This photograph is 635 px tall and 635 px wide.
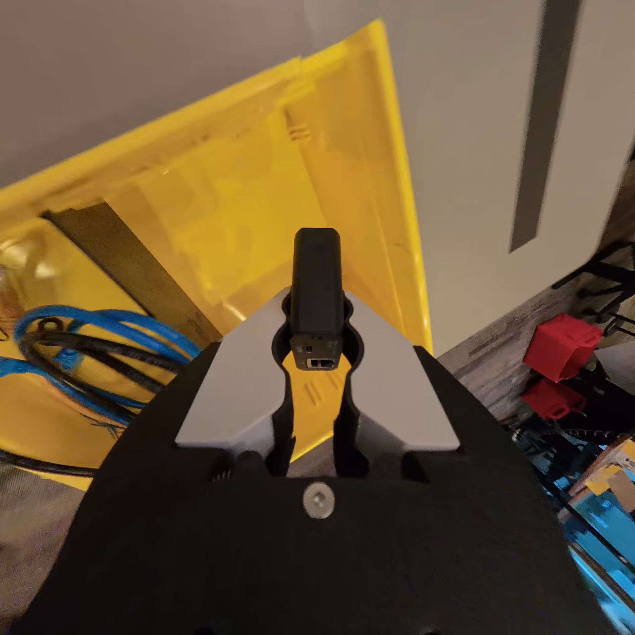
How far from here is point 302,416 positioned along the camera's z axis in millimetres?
228

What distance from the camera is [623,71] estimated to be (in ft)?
0.911

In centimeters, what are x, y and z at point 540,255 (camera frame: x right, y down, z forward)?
(32.1, -8.9, 38.4)

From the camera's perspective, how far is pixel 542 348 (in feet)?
6.709

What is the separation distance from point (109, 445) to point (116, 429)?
0.053 feet

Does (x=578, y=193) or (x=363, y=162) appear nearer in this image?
(x=363, y=162)

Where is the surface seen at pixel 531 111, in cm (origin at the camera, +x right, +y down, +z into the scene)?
(20.8, -20.0, 25.9)

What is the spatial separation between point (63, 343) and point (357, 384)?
15.2 cm

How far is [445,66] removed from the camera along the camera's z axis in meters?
0.209

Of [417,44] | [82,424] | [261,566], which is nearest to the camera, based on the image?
[261,566]

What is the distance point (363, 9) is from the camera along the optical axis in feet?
0.567

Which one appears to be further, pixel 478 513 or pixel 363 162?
pixel 363 162

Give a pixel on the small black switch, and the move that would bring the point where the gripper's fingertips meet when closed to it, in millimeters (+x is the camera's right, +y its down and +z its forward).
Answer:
(316,268), offset (-1, -6, -44)

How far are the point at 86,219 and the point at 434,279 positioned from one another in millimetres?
321

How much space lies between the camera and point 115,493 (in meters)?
0.054

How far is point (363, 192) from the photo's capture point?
15.9cm

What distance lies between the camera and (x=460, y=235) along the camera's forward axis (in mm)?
305

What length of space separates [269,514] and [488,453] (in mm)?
50

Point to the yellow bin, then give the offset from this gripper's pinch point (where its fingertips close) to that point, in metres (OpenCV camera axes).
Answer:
(405, 172), offset (0.041, -0.054, -0.026)
